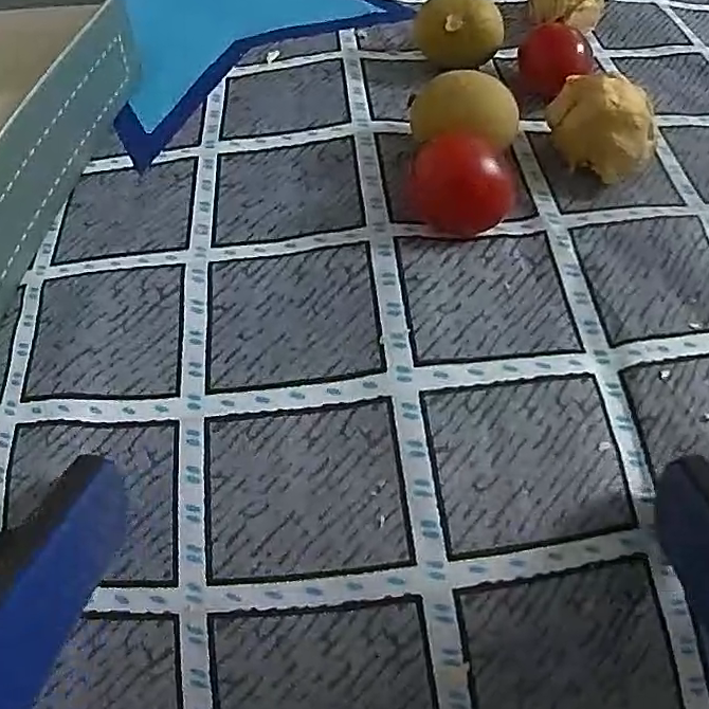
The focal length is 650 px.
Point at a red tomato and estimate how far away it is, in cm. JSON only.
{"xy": [460, 186], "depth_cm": 13.9}
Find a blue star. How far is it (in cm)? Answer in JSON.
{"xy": [202, 10], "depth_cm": 22.2}
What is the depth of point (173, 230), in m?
0.15
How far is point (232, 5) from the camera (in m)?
0.22
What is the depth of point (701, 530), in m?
0.09
